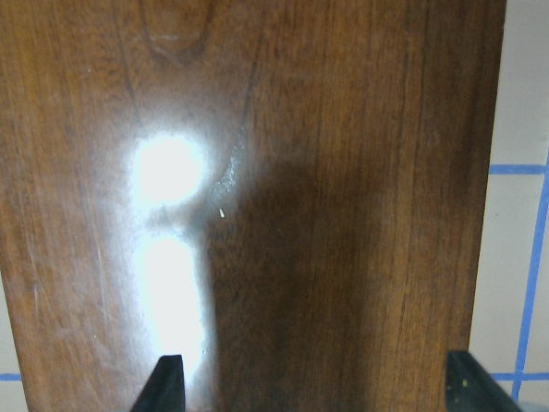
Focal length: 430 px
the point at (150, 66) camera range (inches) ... 8.1
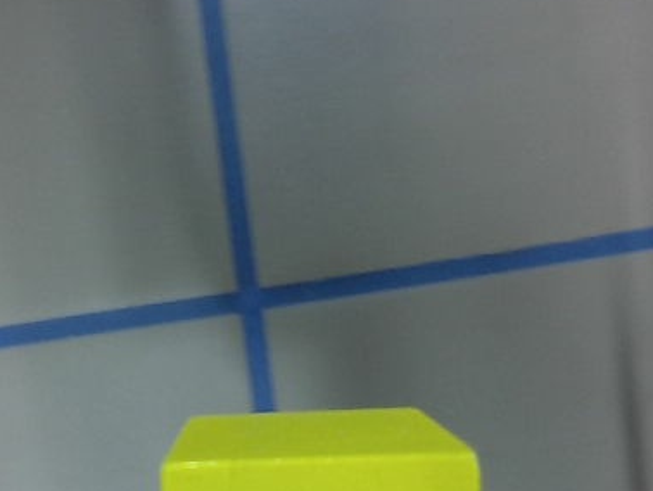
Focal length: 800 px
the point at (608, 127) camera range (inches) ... 14.7
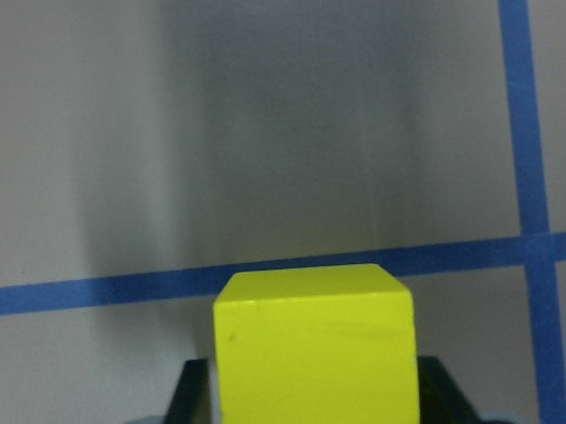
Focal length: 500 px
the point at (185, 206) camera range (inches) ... 7.0
